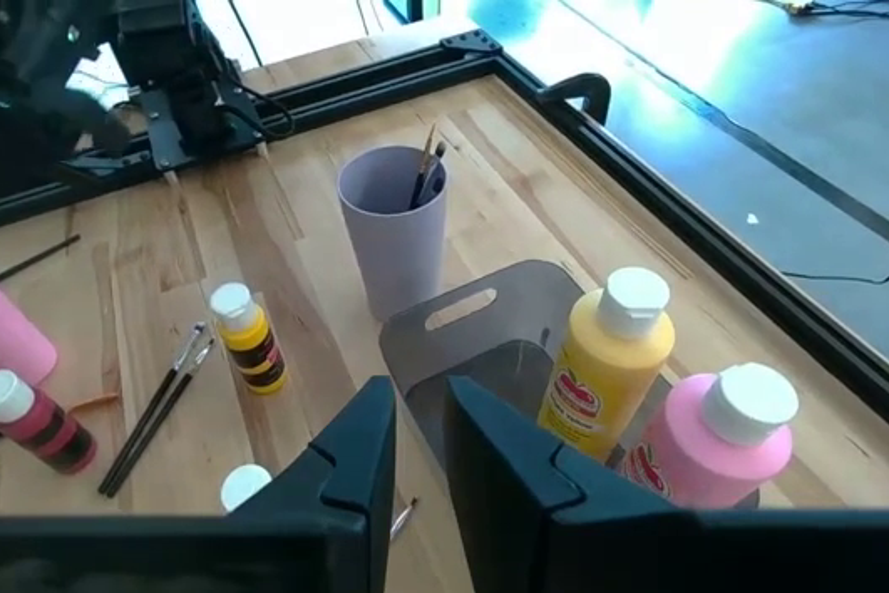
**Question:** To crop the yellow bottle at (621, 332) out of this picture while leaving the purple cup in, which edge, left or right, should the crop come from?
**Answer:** Right.

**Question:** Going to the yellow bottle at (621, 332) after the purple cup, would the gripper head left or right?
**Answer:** Right.

